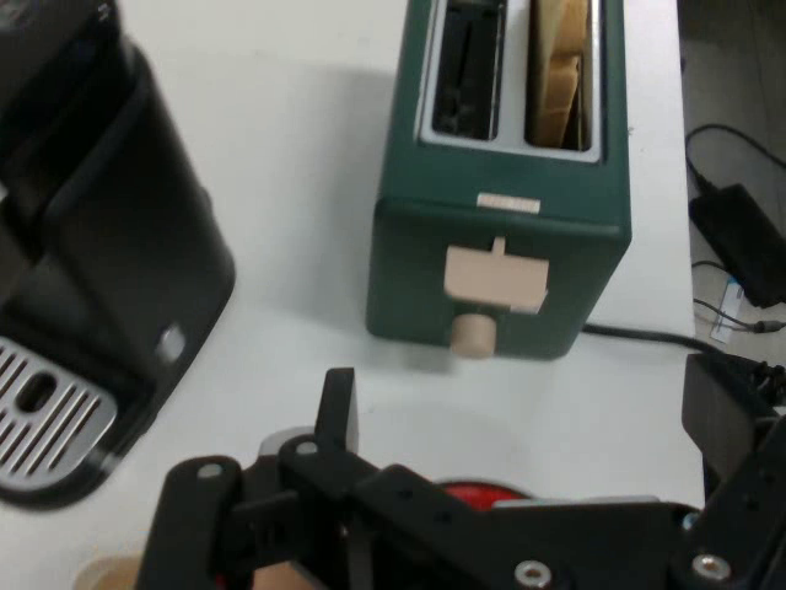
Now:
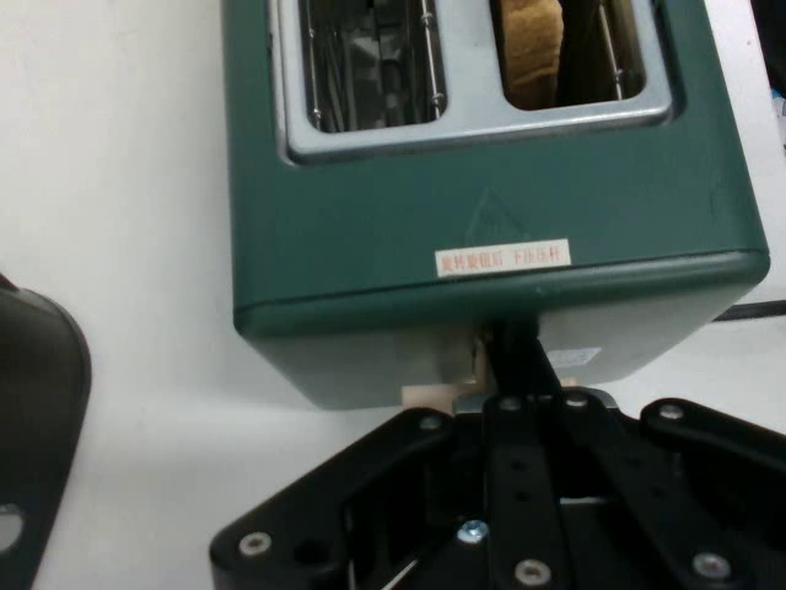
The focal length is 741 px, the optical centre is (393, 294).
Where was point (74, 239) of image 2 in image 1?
[249, 211]
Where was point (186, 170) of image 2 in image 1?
[326, 187]
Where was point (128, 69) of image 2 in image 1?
[302, 124]
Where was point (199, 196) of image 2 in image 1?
[331, 204]
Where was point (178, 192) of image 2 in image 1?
[319, 199]
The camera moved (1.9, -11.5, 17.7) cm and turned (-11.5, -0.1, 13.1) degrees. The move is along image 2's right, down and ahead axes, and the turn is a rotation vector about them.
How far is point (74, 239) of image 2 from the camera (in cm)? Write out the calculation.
In image 1: (249, 211)
Lens distortion: small
With the camera's turn undone = (249, 211) rotated by (11.5, 0.1, -13.1) degrees = (212, 93)
Shift in y = 93 − 239 = -146 px
Pixels from centre = 93 − 294 = -201 px
Depth = (focal length × move down − pixels from centre × move ahead) / shift = (741 × (-11.5) − (-201) × 17.7) / (-146) = (-8521.5 − (-3557.7)) / (-146) = -4963.8 / (-146) = 34.0 cm
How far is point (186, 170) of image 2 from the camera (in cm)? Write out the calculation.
In image 1: (326, 187)
Lens distortion: small
With the camera's turn undone = (326, 187) rotated by (11.5, 0.1, -13.1) degrees = (283, 49)
Shift in y = 49 − 170 = -121 px
Pixels from centre = 49 − 294 = -245 px
Depth = (focal length × move down − pixels from centre × move ahead) / shift = (741 × (-11.5) − (-245) × 17.7) / (-121) = (-8521.5 − (-4336.5)) / (-121) = -4185 / (-121) = 34.6 cm
